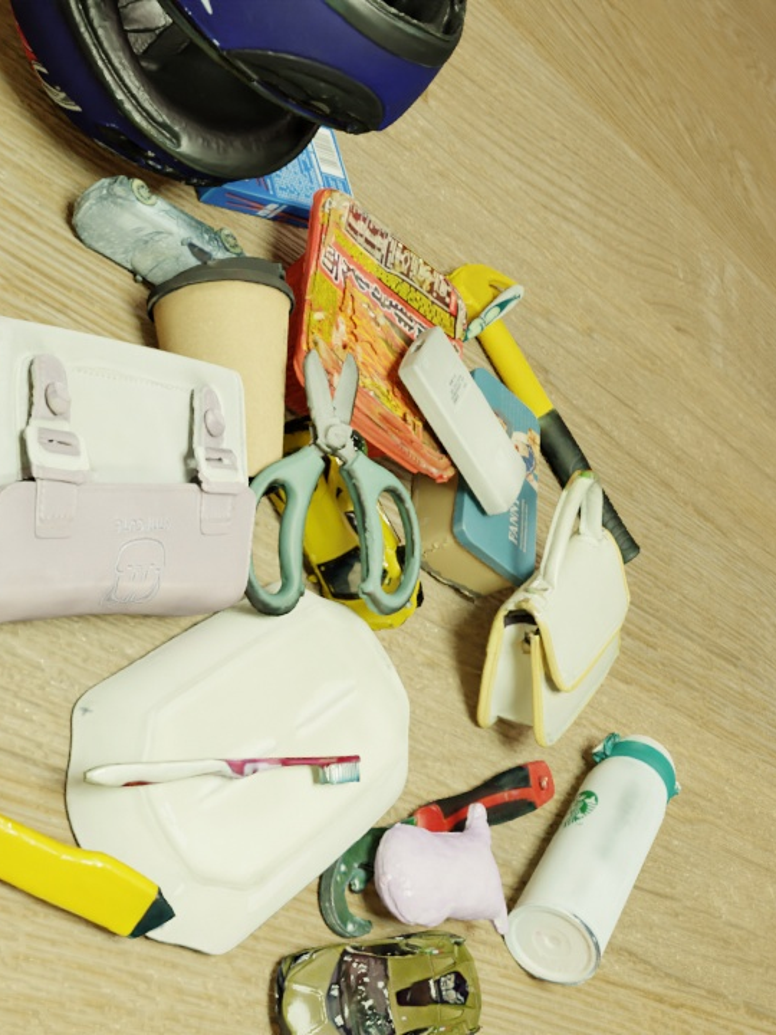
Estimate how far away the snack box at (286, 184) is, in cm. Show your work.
Opposite edges: (200, 201), (335, 134)
True size ≈ 11.2 cm
Apparent size = sqrt((335 - 200)^2 + (201 - 134)^2) = 151 px
Focal length ≈ 1320 px
Distance from the camera = focal length * true size / apparent size = 1320 * 11.2 / 151 = 97.9 cm
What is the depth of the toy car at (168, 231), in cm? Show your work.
Opposite edges: (98, 179), (231, 258)
True size ≈ 9.7 cm
Apparent size = sqrt((231 - 98)^2 + (258 - 179)^2) = 155 px
Distance from the camera = focal length * true size / apparent size = 1320 * 9.7 / 155 = 82.6 cm
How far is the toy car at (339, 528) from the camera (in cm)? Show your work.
Opposite edges: (305, 420), (376, 630)
True size ≈ 14.4 cm
Apparent size = sqrt((376 - 305)^2 + (630 - 420)^2) = 222 px
Distance from the camera = focal length * true size / apparent size = 1320 * 14.4 / 222 = 85.6 cm
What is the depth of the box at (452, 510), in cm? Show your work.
Opposite edges: (480, 367), (475, 597)
True size ≈ 17.5 cm
Apparent size = sqrt((480 - 475)^2 + (597 - 367)^2) = 230 px
Distance from the camera = focal length * true size / apparent size = 1320 * 17.5 / 230 = 100.4 cm
